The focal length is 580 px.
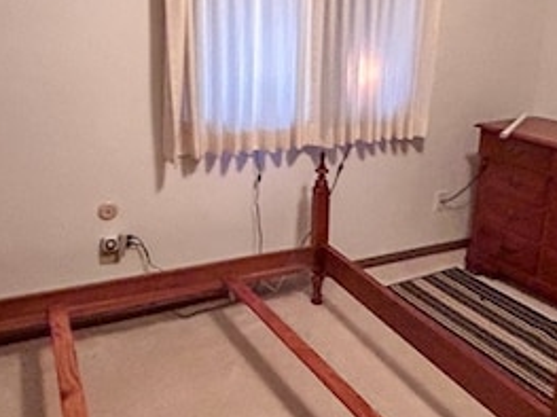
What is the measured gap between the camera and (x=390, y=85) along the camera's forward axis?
3007 millimetres

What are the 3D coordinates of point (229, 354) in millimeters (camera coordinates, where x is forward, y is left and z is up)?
(2525, 199, -597)

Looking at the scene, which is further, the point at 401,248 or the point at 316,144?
the point at 401,248

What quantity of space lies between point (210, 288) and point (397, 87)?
4.63ft

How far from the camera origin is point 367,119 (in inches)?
119

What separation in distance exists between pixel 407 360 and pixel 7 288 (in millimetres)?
1729

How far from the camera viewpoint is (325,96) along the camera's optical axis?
289 cm

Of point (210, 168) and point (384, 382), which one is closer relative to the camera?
point (384, 382)

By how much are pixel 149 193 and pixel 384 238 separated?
55.6 inches

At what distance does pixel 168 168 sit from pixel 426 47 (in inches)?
58.8

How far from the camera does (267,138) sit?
9.13 ft

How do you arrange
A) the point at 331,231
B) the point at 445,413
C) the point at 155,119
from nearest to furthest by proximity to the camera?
the point at 445,413
the point at 155,119
the point at 331,231

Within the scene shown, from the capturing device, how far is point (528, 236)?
118 inches

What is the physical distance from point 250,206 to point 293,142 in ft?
1.28

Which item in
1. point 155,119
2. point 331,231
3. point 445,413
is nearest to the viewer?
point 445,413

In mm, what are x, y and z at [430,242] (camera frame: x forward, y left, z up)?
(3564, -935, -190)

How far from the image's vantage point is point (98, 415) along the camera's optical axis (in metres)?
2.16

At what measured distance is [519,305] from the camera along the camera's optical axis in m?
2.96

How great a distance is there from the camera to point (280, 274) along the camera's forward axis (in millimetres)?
2776

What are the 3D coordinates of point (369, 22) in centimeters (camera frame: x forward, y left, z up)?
(284, -46, 95)

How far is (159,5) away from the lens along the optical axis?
246 centimetres

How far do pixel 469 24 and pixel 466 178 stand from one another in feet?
3.05

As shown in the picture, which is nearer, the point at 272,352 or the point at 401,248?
the point at 272,352
